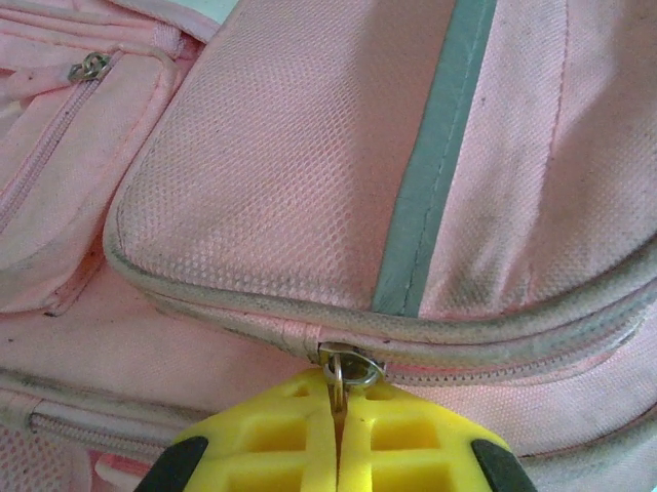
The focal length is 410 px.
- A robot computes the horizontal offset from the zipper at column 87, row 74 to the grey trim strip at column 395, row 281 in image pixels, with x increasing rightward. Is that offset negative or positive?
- positive
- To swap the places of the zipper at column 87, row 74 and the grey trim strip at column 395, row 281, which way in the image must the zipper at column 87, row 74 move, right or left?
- right
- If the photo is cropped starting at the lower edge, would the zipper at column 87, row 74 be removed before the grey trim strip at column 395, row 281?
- no
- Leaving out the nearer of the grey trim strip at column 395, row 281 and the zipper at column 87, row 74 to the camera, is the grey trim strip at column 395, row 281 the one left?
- no
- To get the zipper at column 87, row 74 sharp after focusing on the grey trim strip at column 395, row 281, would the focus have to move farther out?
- yes
